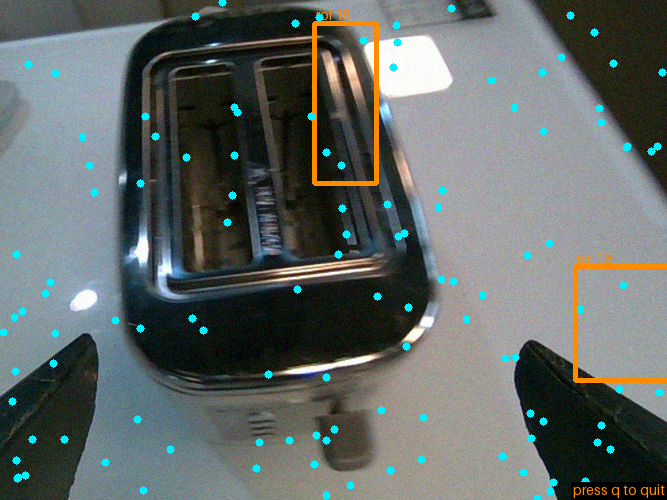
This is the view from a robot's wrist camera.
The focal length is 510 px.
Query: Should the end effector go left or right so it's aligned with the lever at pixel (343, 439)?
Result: right
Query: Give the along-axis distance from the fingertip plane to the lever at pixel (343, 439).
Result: about 91 millimeters
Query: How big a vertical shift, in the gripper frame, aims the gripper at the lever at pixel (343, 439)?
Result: down: 139 millimeters
